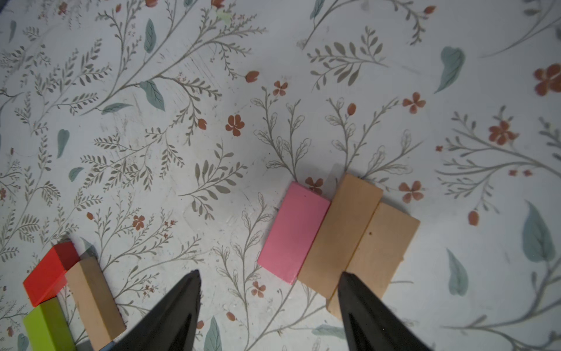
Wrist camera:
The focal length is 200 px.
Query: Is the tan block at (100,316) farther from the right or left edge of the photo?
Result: right
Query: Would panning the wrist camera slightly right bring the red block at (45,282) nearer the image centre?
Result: no
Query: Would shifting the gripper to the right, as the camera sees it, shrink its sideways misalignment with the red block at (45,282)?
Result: no
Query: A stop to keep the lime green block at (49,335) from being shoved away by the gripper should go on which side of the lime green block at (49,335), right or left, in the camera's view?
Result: left
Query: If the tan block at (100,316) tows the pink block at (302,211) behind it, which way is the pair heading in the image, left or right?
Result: left
